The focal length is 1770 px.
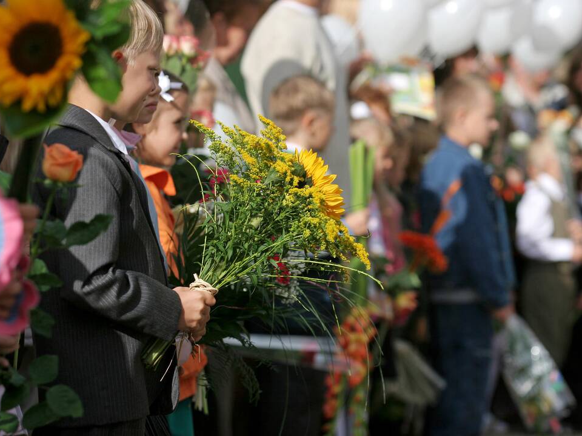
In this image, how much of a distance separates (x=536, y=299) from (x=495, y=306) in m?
2.83

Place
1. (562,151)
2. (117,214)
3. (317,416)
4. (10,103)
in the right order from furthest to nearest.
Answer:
(562,151) > (317,416) > (117,214) > (10,103)

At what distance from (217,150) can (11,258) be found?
4.36 feet

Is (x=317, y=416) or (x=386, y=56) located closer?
(x=317, y=416)

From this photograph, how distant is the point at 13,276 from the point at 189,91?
3.36 metres

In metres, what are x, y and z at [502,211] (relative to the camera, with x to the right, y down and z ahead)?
(1.33, -0.04, 11.18)

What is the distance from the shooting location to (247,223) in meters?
4.29

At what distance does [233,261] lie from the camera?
437 cm

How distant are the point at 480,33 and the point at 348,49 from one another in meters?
2.66

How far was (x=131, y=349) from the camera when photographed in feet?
13.4

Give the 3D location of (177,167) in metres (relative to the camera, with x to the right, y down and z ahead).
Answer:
(-0.40, -0.18, 6.17)

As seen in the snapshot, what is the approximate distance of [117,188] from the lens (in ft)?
13.4

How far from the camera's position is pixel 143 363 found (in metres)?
4.23

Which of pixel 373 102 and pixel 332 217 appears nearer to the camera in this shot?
pixel 332 217

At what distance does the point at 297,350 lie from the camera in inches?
290

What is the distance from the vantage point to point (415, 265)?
397 inches

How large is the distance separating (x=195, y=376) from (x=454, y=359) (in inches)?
212

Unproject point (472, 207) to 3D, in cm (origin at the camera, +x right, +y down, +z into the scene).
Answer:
(109, -6, 1063)

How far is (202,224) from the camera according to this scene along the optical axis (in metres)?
4.56

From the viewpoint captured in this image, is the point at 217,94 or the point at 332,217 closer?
the point at 332,217

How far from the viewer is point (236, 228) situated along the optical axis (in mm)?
4313

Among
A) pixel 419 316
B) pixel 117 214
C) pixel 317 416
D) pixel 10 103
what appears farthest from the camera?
pixel 419 316

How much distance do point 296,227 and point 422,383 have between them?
6289 millimetres
